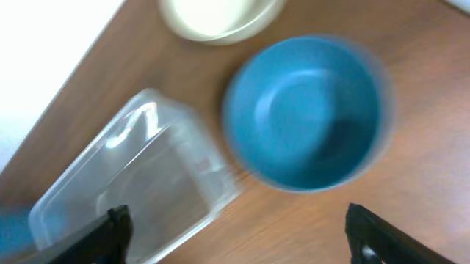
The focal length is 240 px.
Tell me if the container seen at (150, 167) is up or down from the blue bowl seen at (305, 119) in this photo.
A. down
B. up
A
Toward the blue bowl seen at (305, 119): must the container seen at (150, 167) shift left or right in the frame?
A. right
B. left
A
